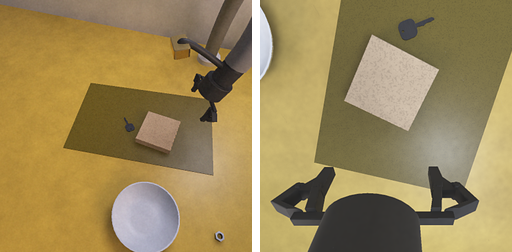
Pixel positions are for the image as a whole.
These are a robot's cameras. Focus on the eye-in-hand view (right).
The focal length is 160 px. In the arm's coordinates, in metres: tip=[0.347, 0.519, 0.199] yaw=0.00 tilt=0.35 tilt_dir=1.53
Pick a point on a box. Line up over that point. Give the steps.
Box: pixel (390, 83)
Spot straight below the gripper: (391, 136)
Offset right in the picture ≈ 0.003 m
Offset up in the picture ≈ 0.091 m
Picture right, in the arm's axes = (cos(yaw), sin(yaw)) = (cos(0.00), sin(0.00)) = (1.000, 0.000)
Picture up, in the arm's axes = (-sin(yaw), cos(yaw)) = (0.000, 1.000)
Move = offset right × picture right + offset up × picture up = 0.003 × (1.000, 0.000) + 0.091 × (0.000, 1.000) = (0.003, 0.091) m
Target = tip + move = (0.347, 0.519) + (0.003, 0.091) = (0.350, 0.610) m
Distance to move = √(0.003² + 0.091²) = 0.091 m
Lined up before the move (within 0.02 m)? 0.091 ≥ 0.02, so no
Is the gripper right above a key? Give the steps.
Key: pixel (411, 28)
Spot straight below the gripper: (391, 136)
Offset right in the picture ≈ 0.036 m
Offset up in the picture ≈ 0.179 m
Picture right, in the arm's axes = (cos(yaw), sin(yaw)) = (cos(0.00), sin(0.00)) = (1.000, 0.000)
Picture up, in the arm's axes = (-sin(yaw), cos(yaw)) = (0.000, 1.000)
Move = offset right × picture right + offset up × picture up = 0.036 × (1.000, 0.000) + 0.179 × (0.000, 1.000) = (0.036, 0.179) m
Target = tip + move = (0.347, 0.519) + (0.036, 0.179) = (0.383, 0.698) m
Distance to move = √(0.036² + 0.179²) = 0.183 m
Lined up (within 0.02 m)? 0.183 ≥ 0.02, so no
